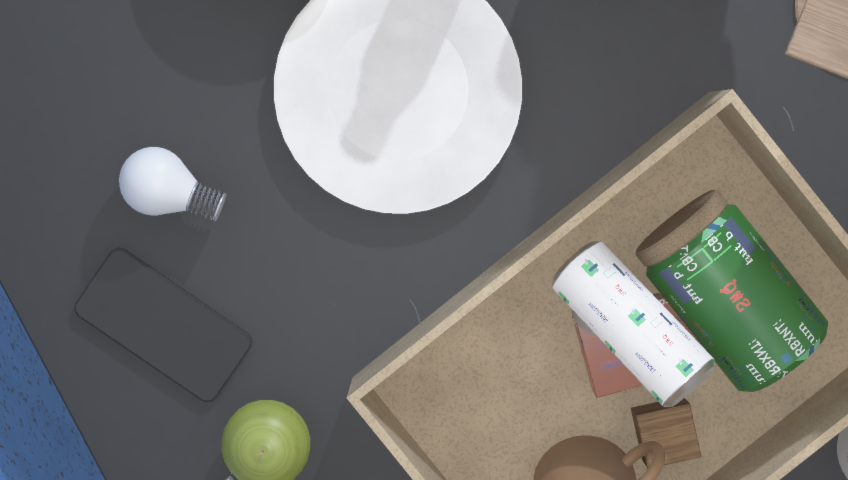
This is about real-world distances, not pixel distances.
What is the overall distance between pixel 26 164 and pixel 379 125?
29.6 centimetres

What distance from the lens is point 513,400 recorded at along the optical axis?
154.9cm

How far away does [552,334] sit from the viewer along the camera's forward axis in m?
1.546

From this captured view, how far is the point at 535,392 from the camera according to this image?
1.549 meters

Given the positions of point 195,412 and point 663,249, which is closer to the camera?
point 663,249

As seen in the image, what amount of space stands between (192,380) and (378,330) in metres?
0.161

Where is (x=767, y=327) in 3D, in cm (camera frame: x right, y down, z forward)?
(26.4, 6.7, 142.3)

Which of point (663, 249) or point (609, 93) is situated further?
point (609, 93)

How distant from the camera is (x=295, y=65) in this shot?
1520 mm

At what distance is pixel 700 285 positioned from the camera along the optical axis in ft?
4.675

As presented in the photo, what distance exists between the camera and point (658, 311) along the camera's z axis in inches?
55.49

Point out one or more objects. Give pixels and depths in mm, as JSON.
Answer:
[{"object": "jar", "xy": [732, 292], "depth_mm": 1421}, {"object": "can", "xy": [632, 323], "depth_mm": 1402}]

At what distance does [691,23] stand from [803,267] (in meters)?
0.223

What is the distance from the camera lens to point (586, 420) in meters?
1.550

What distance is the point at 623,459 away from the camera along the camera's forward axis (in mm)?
1504

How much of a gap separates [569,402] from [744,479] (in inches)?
6.41

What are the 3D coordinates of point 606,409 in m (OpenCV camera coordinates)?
(0.153, 0.142, 1.549)

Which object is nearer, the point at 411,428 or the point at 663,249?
the point at 663,249
